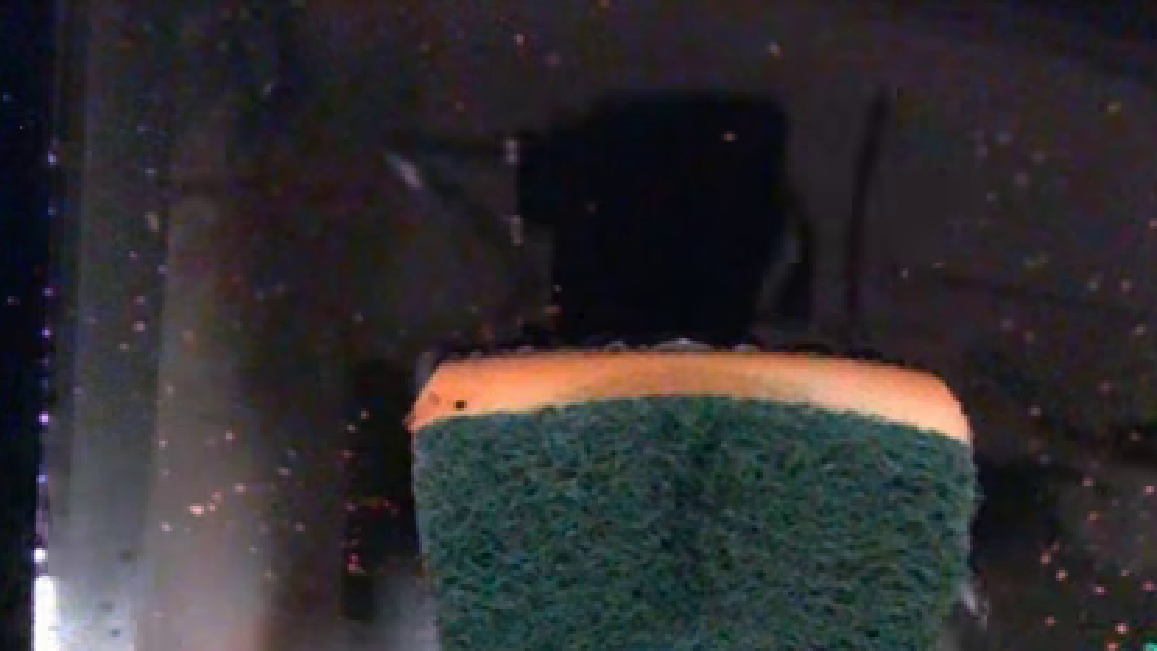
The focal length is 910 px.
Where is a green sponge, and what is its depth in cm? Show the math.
Pixel: (700, 607)
Opposite edges: (440, 628), (940, 628)
Apparent size = 940 − 440 = 500 px
Actual size ≈ 4.9 cm
Depth = focal length × actual size ÷ apparent size = 910 × 4.9 ÷ 500 = 8.9 cm
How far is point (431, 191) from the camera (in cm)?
10.3
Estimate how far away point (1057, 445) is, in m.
0.111
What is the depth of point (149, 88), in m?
0.100
